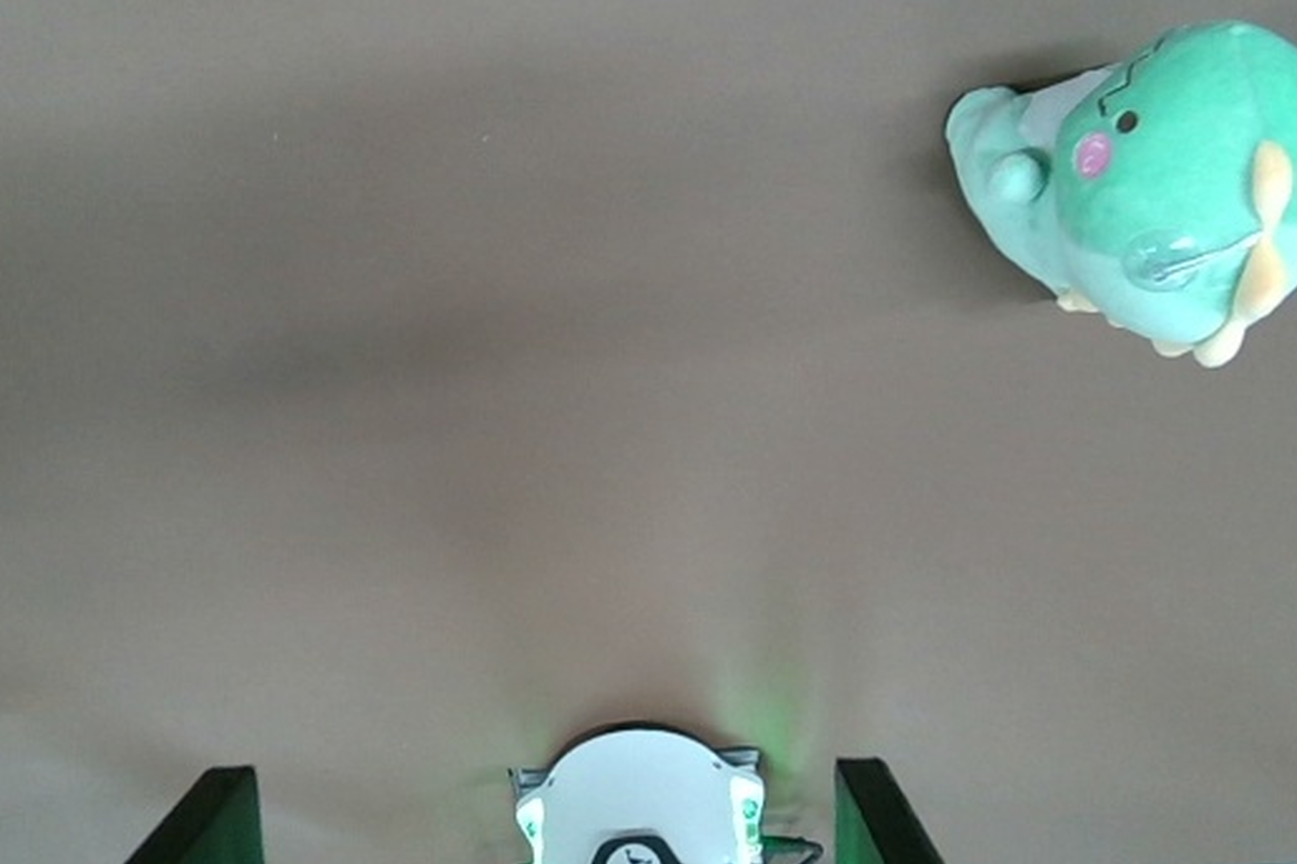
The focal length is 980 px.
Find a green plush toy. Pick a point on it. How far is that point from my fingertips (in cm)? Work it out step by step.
Where the fingertips would meet: pixel (548, 779), depth ≈ 16.4 cm
Green plush toy: pixel (1169, 187), depth ≈ 35.8 cm
Ahead = object depth - fingertip depth = 35.8 - 16.4 = 19.4 cm
Right of the fingertips ≈ 21.7 cm
Down from the fingertips ≈ -14.7 cm
Distance = √(ahead² + right² + down²) = √(19.4² + 21.7² + (-14.7)²) = 32.6 cm
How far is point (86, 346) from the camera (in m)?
0.566
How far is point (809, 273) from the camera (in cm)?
54.8
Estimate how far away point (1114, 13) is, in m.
0.483
